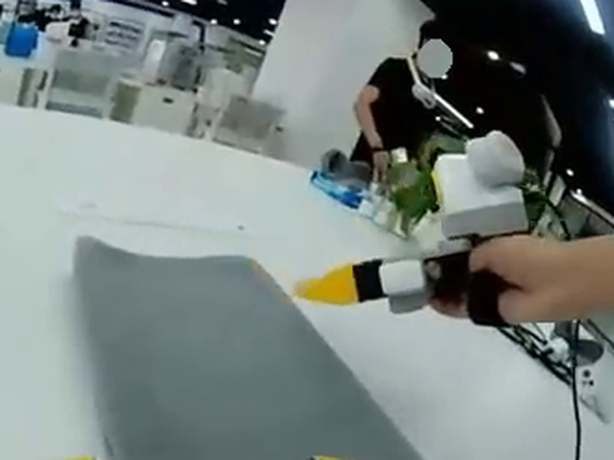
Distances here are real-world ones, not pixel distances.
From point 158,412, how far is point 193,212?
1.144 ft

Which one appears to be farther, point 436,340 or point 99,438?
point 436,340

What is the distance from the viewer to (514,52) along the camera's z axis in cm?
357.5

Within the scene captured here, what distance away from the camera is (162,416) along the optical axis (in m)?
0.183

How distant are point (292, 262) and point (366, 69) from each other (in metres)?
3.227

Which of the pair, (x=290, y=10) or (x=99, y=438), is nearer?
(x=99, y=438)

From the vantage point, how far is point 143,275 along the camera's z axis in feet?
0.994

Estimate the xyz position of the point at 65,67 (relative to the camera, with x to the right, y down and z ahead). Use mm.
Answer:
(-1495, -1140, 2085)

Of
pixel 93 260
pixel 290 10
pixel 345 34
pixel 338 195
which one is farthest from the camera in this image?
pixel 290 10

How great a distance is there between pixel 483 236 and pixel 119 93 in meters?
2.675

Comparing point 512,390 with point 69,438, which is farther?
point 512,390

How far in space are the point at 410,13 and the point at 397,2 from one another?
0.612 feet

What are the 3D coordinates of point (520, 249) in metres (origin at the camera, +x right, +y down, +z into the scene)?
(0.152, 0.008, 0.248)

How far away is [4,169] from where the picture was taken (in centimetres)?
38.3

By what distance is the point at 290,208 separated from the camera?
73.3 centimetres

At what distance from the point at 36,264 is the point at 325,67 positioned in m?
3.259

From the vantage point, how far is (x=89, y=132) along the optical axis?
0.693m

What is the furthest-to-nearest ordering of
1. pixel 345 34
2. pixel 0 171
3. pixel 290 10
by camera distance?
pixel 290 10, pixel 345 34, pixel 0 171

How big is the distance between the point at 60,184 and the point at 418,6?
4083 millimetres

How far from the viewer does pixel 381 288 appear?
0.956 feet

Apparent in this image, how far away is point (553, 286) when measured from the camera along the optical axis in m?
0.232

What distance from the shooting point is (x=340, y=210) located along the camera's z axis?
0.924m

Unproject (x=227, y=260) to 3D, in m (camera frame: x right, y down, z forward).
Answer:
(-0.082, 0.031, 0.397)
